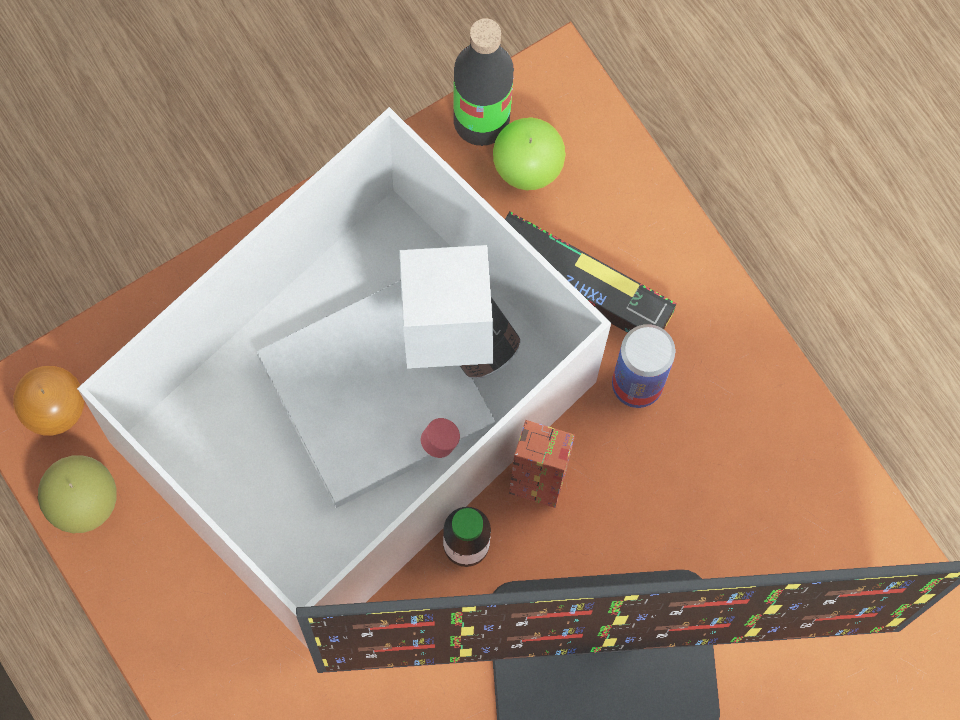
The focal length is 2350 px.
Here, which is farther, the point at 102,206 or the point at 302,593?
the point at 102,206

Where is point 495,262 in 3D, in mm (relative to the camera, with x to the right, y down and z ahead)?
(15, -97, 2346)

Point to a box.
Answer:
(540, 463)

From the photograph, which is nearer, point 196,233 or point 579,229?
point 579,229

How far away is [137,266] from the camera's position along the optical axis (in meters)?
3.10

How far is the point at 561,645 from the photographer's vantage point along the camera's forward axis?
7.137 feet

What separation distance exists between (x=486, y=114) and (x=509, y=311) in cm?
20.5

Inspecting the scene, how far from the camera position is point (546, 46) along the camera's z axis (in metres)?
2.51

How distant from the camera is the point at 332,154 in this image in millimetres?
3145

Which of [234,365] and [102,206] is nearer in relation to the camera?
[234,365]

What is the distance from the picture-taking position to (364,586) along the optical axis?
226.4cm

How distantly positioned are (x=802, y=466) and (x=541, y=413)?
0.29m

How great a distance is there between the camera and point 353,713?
2.32 m

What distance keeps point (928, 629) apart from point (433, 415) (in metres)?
0.54

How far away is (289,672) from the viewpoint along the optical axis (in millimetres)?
2328

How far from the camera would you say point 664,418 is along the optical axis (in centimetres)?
240.2

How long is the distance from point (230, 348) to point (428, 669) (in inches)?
15.26

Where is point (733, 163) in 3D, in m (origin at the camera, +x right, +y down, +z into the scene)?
(0.340, -0.264, 3.151)
